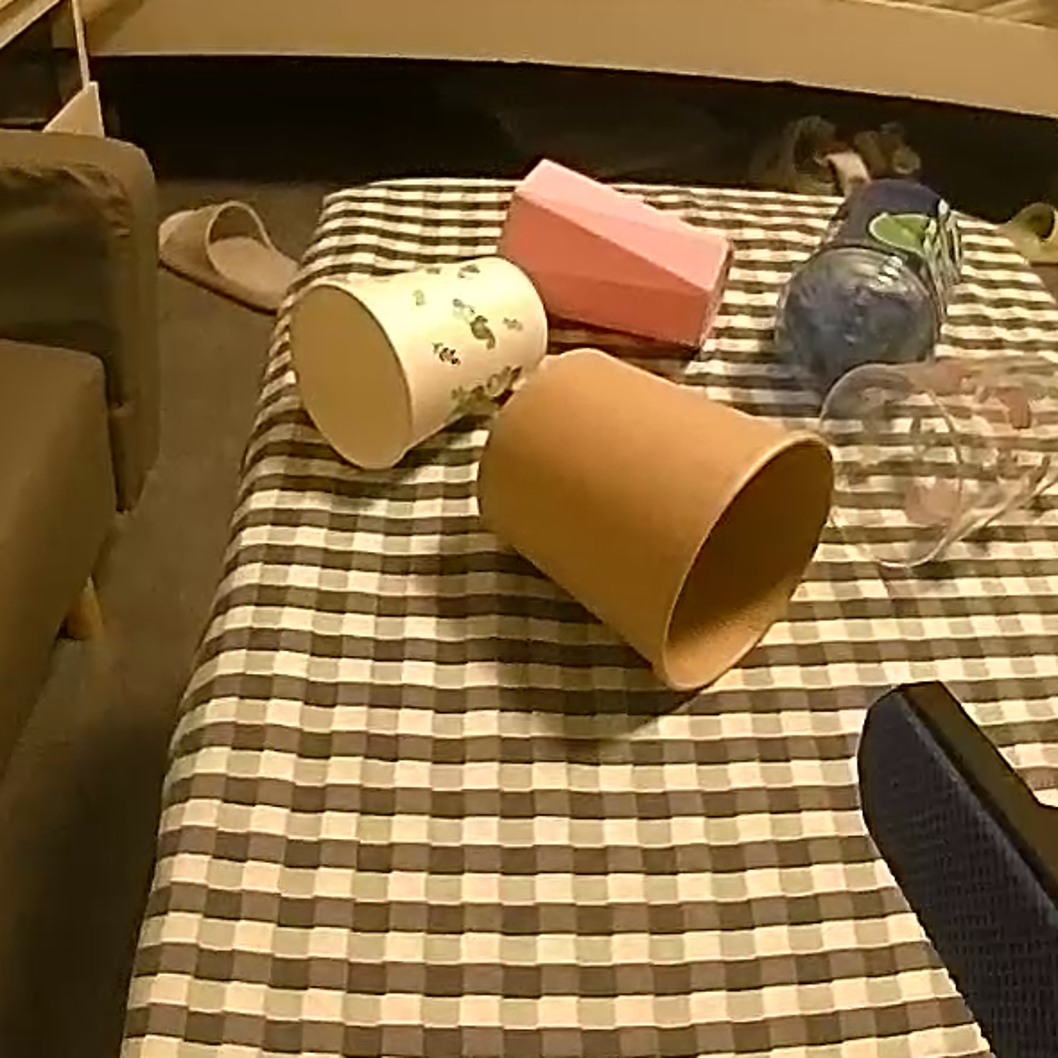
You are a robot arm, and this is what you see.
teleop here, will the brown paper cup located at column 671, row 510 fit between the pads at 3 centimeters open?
no

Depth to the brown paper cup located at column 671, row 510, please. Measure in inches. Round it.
The brown paper cup located at column 671, row 510 lies at roughly 12 inches from the camera.

